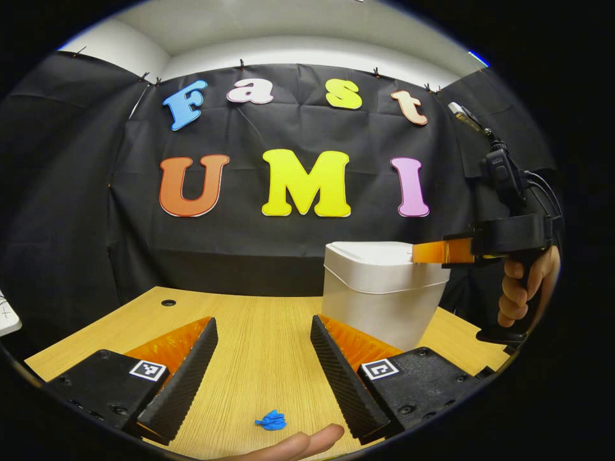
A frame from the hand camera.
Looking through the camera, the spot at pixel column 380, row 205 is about 31.9 in away.
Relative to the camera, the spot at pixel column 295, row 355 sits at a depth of 14.7 in.
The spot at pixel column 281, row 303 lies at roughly 25.5 in from the camera.
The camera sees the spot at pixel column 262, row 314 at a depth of 21.8 in.
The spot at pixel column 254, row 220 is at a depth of 28.1 in.
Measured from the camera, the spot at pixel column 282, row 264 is 28.1 in away.
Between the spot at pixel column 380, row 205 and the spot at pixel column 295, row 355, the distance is 27.1 in.
